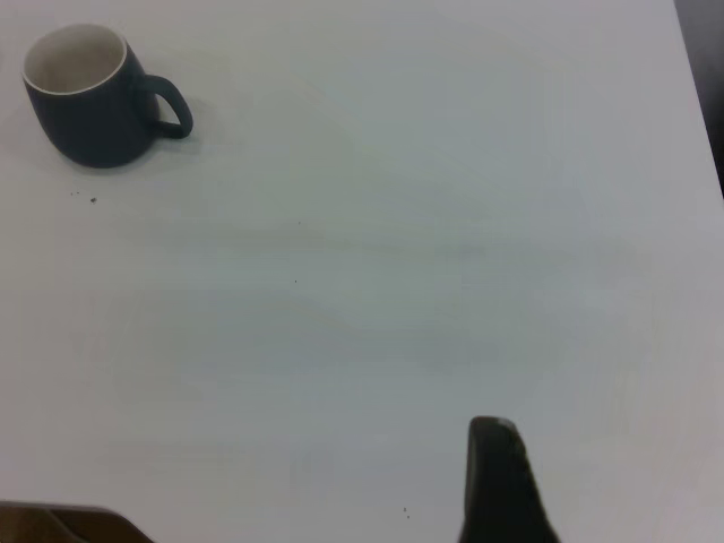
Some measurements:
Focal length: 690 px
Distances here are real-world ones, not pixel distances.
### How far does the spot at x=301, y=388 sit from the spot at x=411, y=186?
around 19.7 centimetres

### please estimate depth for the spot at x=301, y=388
around 48.9 centimetres

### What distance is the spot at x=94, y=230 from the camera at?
around 55.9 centimetres

